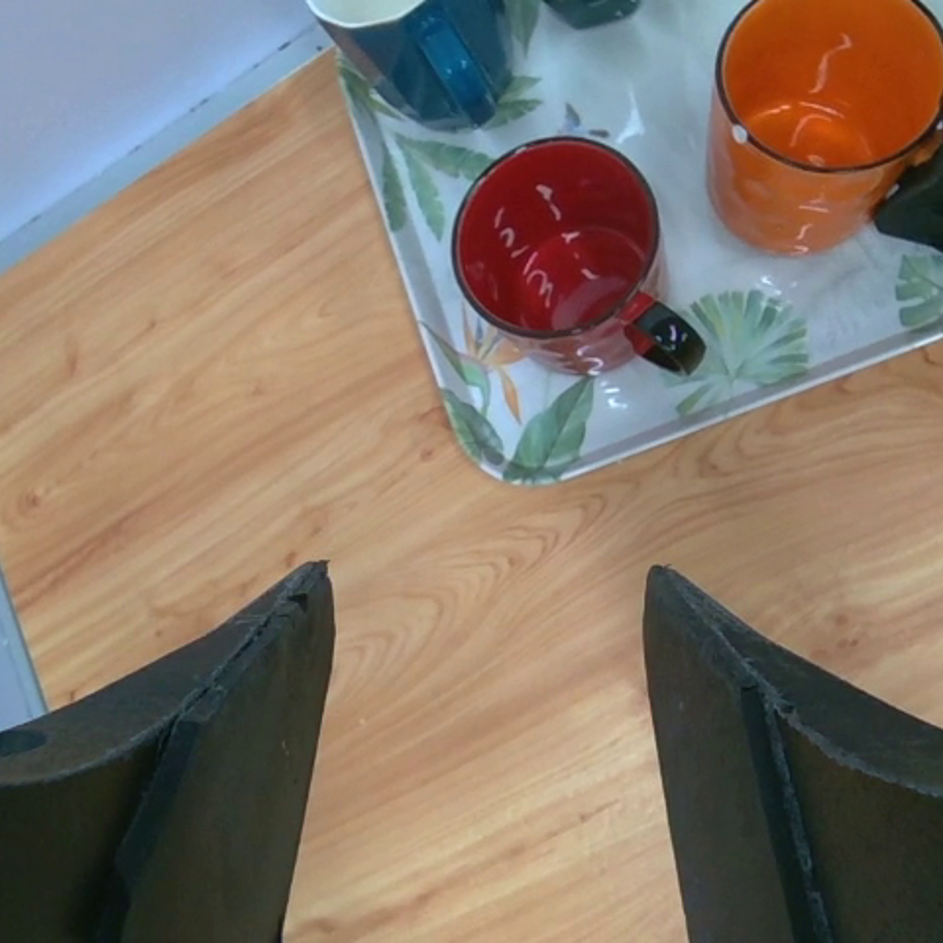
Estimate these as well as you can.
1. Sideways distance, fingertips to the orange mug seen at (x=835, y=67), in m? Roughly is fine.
0.15 m to the right
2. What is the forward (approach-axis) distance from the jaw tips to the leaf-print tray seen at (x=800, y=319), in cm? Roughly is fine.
24 cm
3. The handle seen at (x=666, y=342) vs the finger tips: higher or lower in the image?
higher
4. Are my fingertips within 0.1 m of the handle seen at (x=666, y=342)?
no
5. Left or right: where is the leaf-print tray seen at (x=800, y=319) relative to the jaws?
right
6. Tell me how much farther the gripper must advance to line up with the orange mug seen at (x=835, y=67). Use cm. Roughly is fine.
29 cm
